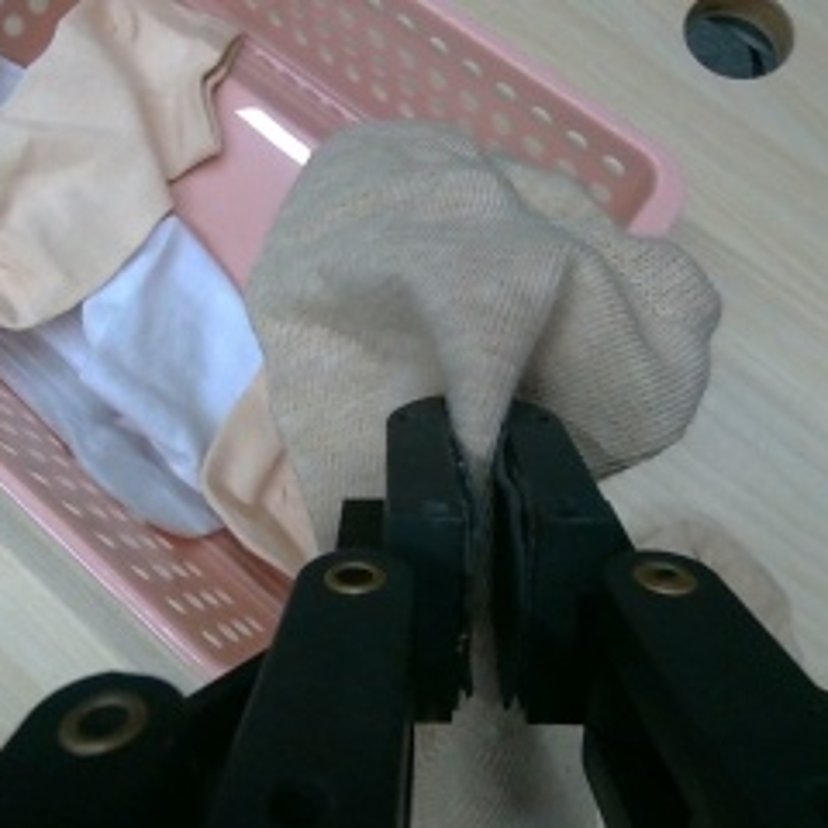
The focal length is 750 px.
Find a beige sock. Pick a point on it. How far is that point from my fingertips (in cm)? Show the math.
Where the fingertips would meet: pixel (461, 457), depth ≈ 11.2 cm
Beige sock: pixel (46, 201), depth ≈ 31.0 cm
Ahead = object depth - fingertip depth = 31.0 - 11.2 = 19.8 cm
Right of the fingertips ≈ -15.6 cm
Down from the fingertips ≈ -9.4 cm
Straight-line distance = √(ahead² + right² + down²) = √(19.8² + (-15.6)² + (-9.4)²) = 26.9 cm
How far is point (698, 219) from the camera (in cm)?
33.2
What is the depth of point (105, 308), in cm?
29.7
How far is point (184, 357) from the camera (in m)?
0.30
